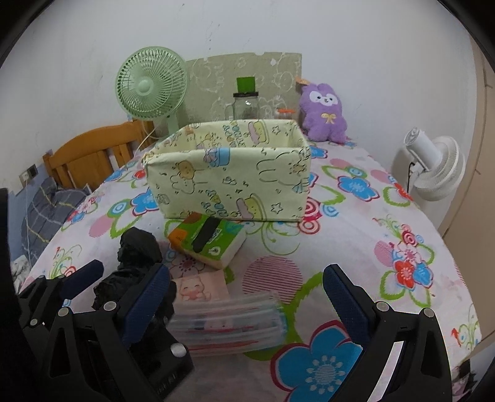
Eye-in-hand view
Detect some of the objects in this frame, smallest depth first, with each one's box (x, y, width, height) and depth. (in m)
pink paper card: [173, 270, 56, 32]; 0.165 m
green fan: [115, 47, 73, 87]; 0.349 m
purple plush toy: [297, 79, 50, 64]; 0.462 m
glass jar: [225, 92, 34, 28]; 0.463 m

